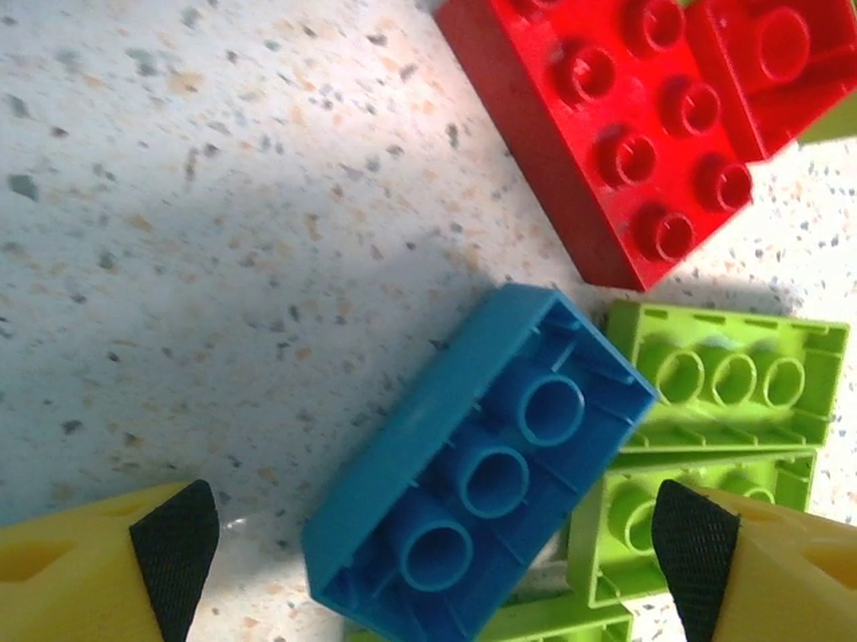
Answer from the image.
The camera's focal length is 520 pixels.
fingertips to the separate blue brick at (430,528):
5 mm
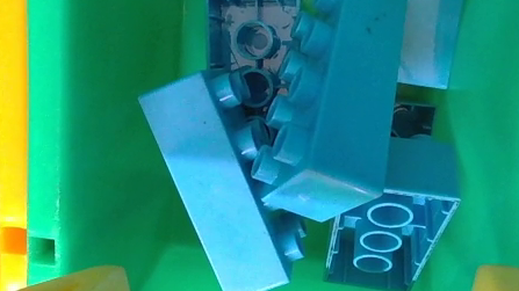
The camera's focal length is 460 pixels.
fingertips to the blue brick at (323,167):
26 mm
